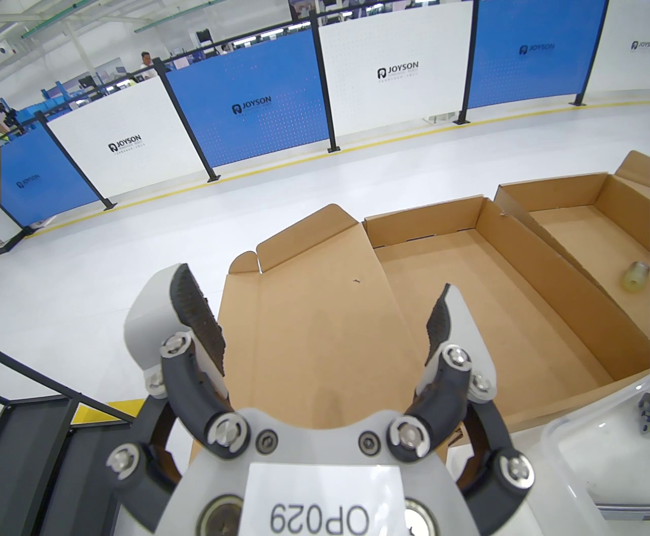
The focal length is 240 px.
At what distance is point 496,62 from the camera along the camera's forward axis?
215.6cm

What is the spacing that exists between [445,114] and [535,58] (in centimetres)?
94.5

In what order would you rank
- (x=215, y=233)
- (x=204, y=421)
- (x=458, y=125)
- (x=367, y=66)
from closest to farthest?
(x=204, y=421)
(x=215, y=233)
(x=367, y=66)
(x=458, y=125)

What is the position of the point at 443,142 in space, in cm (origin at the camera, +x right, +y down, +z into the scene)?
(125.1, -127.0, 232.5)

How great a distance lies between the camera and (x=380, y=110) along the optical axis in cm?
251.8

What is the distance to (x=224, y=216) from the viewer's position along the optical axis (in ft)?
6.74

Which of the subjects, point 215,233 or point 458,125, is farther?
point 458,125

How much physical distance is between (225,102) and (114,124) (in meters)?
1.12

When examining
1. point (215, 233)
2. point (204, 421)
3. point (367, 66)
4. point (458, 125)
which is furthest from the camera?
point (458, 125)

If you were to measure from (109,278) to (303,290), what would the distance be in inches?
80.36

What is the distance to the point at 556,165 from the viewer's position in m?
1.74

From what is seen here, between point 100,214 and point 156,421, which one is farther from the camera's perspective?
point 100,214

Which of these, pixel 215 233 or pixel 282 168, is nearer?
pixel 215 233

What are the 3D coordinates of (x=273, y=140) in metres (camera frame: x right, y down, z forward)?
(-0.455, -1.445, 2.638)

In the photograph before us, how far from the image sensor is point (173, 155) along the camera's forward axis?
2552 millimetres

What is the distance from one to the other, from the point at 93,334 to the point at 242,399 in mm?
1708

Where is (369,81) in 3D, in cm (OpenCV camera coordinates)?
(53.7, -187.4, 232.3)

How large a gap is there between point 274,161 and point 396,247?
8.620 ft

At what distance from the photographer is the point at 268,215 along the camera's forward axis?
1.94m

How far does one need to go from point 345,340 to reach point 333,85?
281.5cm

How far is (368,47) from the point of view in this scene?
2.12 metres

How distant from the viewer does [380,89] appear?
2.37 metres

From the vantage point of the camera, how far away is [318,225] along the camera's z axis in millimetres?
406
